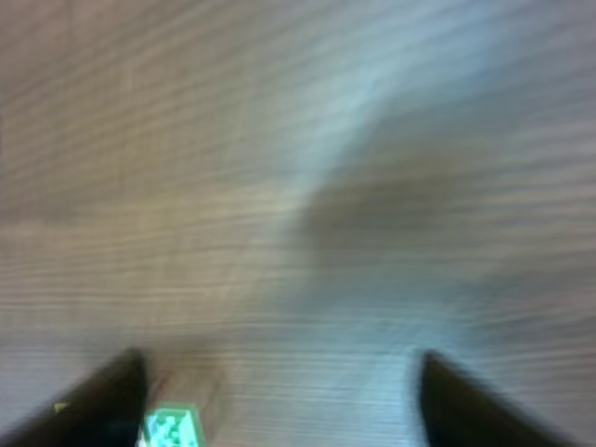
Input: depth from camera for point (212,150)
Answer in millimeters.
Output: 194 millimetres
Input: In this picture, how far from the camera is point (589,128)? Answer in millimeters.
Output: 156 millimetres
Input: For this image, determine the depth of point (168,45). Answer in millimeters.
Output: 188 millimetres
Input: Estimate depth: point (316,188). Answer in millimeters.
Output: 186 millimetres
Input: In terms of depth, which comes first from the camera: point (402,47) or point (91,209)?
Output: point (402,47)
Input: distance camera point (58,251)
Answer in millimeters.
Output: 230 millimetres
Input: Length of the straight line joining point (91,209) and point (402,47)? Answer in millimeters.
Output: 178 millimetres
